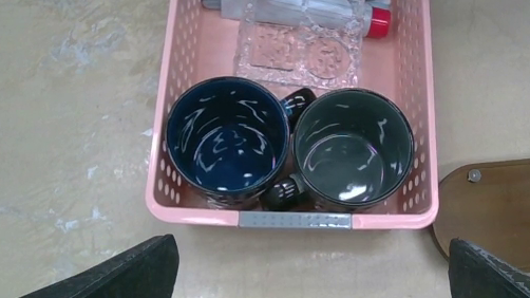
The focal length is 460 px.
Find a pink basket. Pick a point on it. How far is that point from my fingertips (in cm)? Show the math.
Where the fingertips would meet: pixel (311, 246), depth: about 14.8 cm
Pink basket: pixel (202, 34), depth: about 44.2 cm
Ahead = object depth - fingertip depth = 44.2 - 14.8 = 29.4 cm
Right of the fingertips: about -12.1 cm
Down from the fingertips: about -15.7 cm
Distance = sqrt(ahead^2 + right^2 + down^2) = sqrt(29.4^2 + (-12.1)^2 + (-15.7)^2) = 35.5 cm
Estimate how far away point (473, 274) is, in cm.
12.0
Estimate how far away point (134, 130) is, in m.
0.410
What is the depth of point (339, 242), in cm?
40.5
